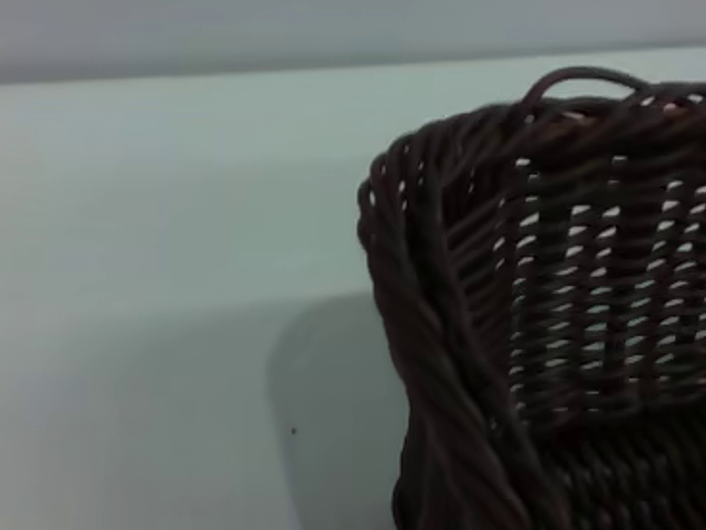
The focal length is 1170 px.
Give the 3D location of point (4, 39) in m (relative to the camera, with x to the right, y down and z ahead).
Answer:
(-0.141, -0.091, 0.465)

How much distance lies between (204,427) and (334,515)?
50 mm

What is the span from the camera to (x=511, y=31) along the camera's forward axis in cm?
53.5

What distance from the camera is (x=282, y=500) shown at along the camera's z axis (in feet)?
1.141

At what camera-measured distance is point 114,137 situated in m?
0.462

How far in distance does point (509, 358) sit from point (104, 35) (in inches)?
8.96

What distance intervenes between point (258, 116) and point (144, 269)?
0.105 meters

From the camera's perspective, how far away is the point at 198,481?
0.348 m

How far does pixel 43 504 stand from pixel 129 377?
53 mm

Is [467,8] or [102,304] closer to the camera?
[102,304]

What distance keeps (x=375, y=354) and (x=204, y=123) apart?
0.139 meters

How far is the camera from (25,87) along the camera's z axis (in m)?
0.481

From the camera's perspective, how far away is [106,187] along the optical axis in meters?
0.439

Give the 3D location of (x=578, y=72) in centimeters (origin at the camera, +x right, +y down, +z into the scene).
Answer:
(10.2, -8.8, 53.8)

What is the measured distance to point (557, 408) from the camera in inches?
14.56

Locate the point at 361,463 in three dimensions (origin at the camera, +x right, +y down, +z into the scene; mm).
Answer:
(3, 61, 362)

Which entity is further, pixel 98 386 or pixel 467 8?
pixel 467 8

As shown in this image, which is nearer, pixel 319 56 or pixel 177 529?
pixel 177 529

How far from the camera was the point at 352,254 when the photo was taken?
1.411 feet

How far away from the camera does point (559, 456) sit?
36.3cm

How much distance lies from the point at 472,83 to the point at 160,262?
185mm
